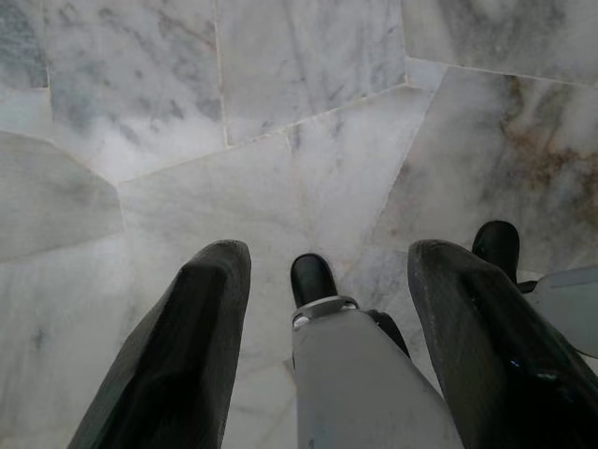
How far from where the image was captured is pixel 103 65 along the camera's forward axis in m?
0.675

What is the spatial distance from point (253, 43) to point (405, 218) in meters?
0.397

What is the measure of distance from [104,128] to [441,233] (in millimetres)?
623

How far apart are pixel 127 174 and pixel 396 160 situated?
474 mm

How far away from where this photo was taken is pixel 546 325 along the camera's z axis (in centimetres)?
6.2

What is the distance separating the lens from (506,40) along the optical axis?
0.630 metres

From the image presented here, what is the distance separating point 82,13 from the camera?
0.675 meters

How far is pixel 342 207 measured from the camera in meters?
0.653

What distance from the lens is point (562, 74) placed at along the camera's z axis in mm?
628

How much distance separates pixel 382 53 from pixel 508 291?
65.1 centimetres

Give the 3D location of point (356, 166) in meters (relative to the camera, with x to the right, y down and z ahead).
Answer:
(0.095, -0.097, 0.649)

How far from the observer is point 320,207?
65.4 centimetres

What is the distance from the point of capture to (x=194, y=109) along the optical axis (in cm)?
66.2

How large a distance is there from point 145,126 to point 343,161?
1.167 feet

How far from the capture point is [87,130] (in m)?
0.682

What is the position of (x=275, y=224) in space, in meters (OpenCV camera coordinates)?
(-0.044, 0.001, 0.659)

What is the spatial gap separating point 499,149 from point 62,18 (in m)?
0.801

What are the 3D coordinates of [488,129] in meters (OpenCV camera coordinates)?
(0.316, -0.158, 0.636)
